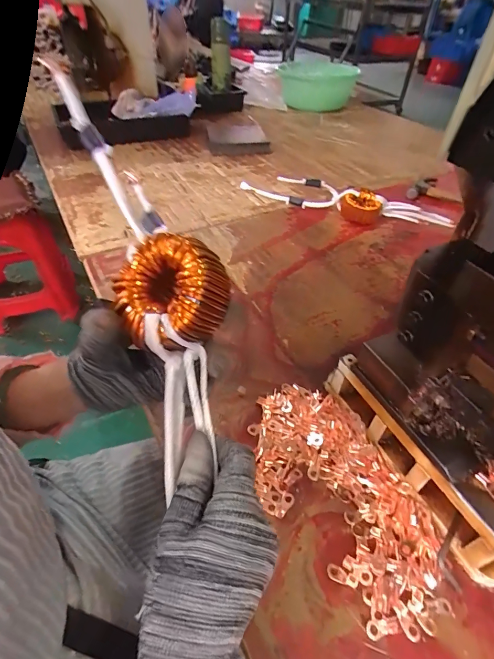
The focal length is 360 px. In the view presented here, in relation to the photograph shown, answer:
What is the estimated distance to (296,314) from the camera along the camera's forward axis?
530 mm

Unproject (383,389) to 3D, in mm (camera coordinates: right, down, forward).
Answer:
(132, 58, 349)

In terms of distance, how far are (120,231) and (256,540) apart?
0.620 m

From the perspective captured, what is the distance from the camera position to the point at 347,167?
36.51 inches

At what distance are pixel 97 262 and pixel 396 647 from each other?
600 millimetres

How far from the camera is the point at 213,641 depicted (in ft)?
0.588

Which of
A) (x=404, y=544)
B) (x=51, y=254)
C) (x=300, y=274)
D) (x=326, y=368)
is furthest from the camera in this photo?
(x=51, y=254)

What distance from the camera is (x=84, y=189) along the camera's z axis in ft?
2.582

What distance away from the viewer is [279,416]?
40.1cm

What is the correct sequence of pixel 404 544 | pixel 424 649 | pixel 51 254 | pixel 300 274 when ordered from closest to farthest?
pixel 424 649 < pixel 404 544 < pixel 300 274 < pixel 51 254

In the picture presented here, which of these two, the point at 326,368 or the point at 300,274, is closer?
the point at 326,368

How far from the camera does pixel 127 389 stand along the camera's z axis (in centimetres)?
30.1

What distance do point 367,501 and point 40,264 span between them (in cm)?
136.9

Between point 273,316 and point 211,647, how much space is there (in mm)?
397

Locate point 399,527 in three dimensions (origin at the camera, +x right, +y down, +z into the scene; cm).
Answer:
(13.9, 18.0, 32.8)

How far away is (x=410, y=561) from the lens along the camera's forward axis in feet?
1.006

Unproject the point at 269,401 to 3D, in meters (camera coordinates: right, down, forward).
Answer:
(0.026, 0.083, 0.417)

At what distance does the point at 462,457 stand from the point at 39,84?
179.3 cm

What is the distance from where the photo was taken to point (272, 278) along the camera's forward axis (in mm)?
594

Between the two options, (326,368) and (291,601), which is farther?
(326,368)

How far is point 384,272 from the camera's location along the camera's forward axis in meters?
0.612

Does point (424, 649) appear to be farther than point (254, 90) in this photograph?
No

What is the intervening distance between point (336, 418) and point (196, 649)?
264mm
